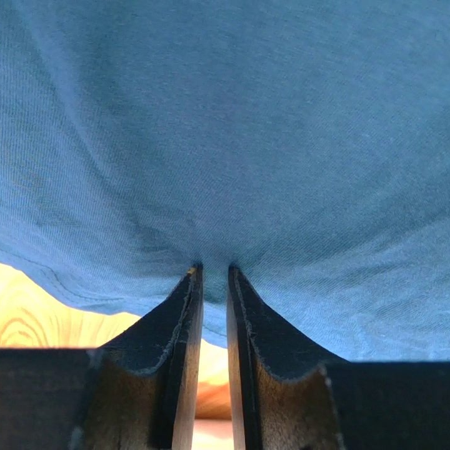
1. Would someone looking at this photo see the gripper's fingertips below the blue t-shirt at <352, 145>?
Yes
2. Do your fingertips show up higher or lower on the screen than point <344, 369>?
Higher
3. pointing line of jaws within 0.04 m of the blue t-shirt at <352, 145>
No
